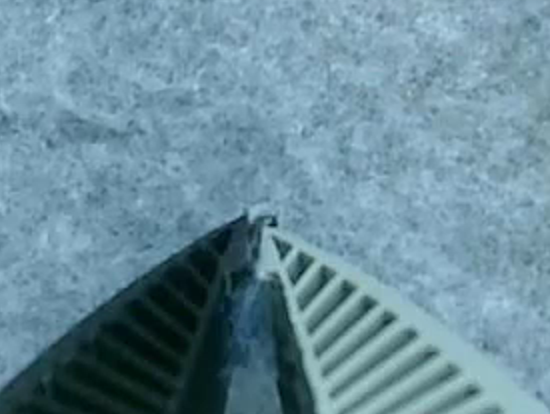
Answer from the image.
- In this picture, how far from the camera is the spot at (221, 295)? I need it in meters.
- 0.118m
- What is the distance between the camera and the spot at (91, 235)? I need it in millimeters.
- 140mm
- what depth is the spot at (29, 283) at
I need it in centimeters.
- 14.2cm
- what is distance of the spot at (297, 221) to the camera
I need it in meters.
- 0.135m
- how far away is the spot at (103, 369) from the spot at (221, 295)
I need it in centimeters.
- 2.1cm
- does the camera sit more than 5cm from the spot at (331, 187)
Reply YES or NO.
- YES
